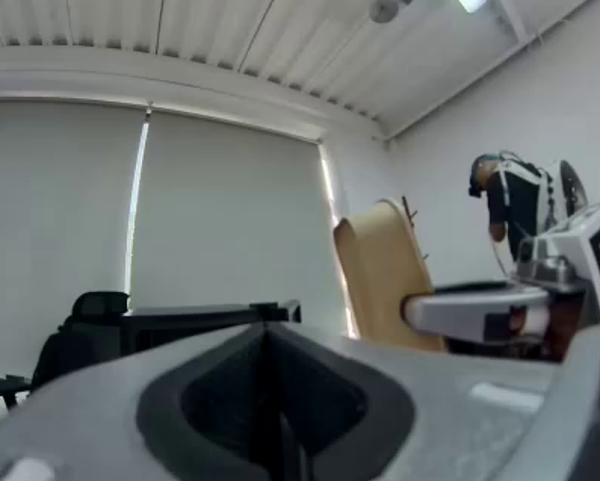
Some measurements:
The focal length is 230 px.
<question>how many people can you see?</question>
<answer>One person is visible.</answer>
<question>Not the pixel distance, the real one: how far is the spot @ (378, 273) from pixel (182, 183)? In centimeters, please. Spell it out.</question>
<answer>one hundred seventy-eight centimetres</answer>
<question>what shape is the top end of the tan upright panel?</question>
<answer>It has rounded corners.</answer>
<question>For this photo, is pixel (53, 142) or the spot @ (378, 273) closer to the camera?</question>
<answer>the spot @ (378, 273)</answer>
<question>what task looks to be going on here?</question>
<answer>No clear task is visible; the gripper isn't visibly holding anything, and a person wearing gear is standing off to the right.</answer>
